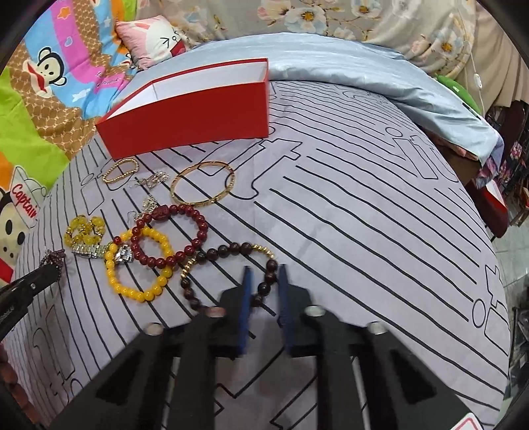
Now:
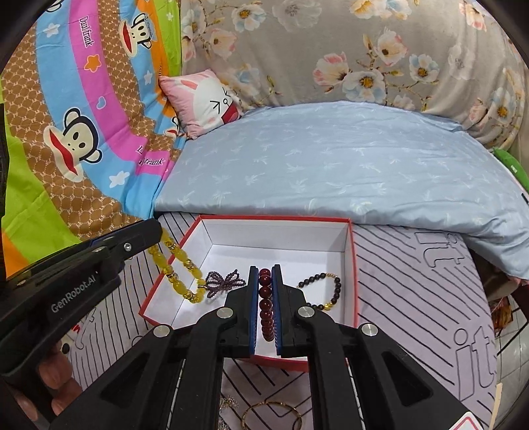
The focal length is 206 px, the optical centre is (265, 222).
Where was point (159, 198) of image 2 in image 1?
[116, 99]
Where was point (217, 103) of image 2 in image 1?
[167, 39]
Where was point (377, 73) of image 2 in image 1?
[319, 9]
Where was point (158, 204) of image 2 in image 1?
[114, 103]
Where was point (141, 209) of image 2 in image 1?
[99, 110]
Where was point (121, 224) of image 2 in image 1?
[81, 126]
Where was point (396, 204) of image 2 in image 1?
[314, 66]
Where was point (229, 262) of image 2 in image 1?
hidden
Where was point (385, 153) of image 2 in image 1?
[313, 53]
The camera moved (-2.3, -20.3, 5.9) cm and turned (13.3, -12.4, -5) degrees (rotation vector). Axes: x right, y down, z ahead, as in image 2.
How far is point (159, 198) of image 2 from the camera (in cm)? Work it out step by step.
In image 1: (116, 99)
Lens distortion: too large to triangulate
Depth ~ 45.1 cm
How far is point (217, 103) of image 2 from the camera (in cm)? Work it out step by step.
In image 1: (167, 39)
Lens distortion: too large to triangulate
Depth ~ 83.1 cm
